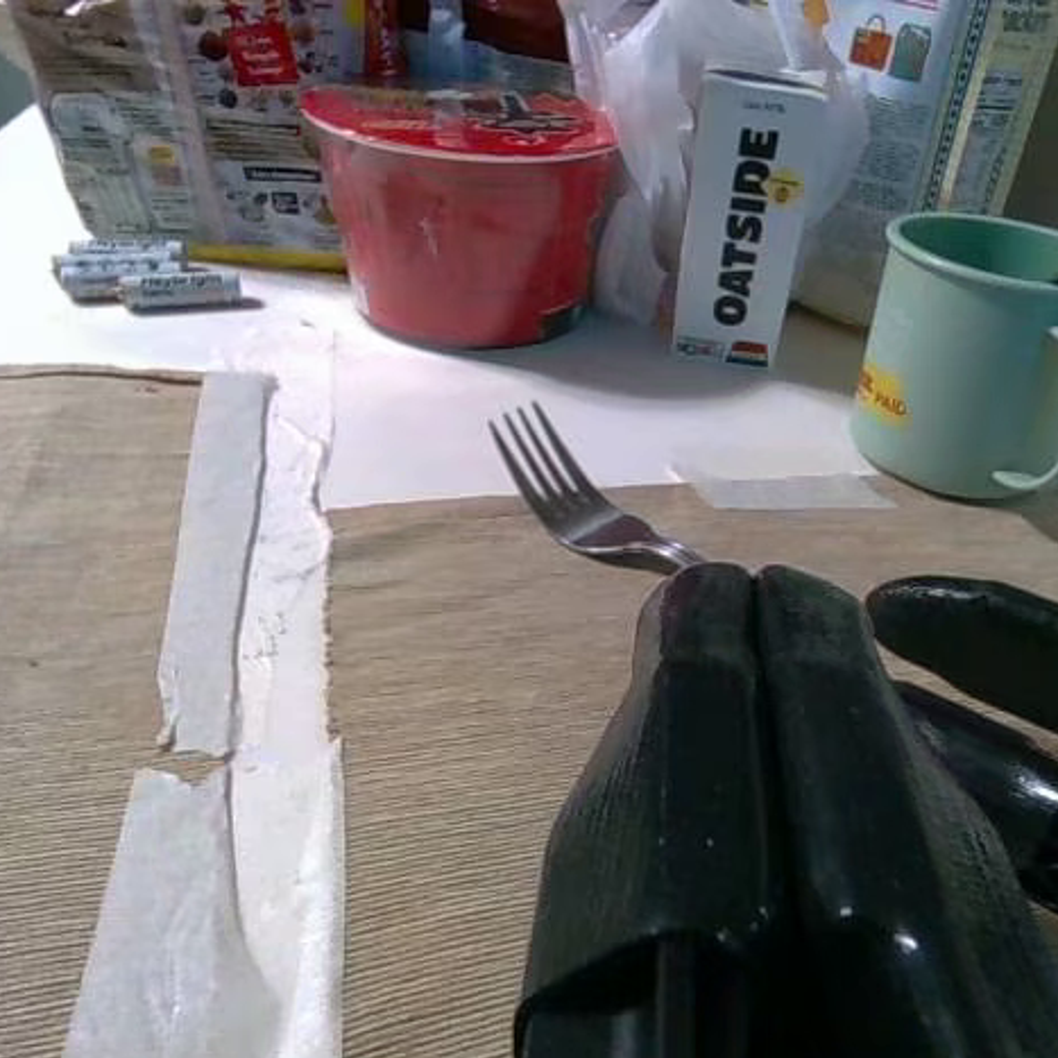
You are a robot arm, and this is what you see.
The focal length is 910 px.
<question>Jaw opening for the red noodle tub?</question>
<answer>approximately 4.2 in</answer>
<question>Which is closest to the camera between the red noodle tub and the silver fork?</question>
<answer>the silver fork</answer>
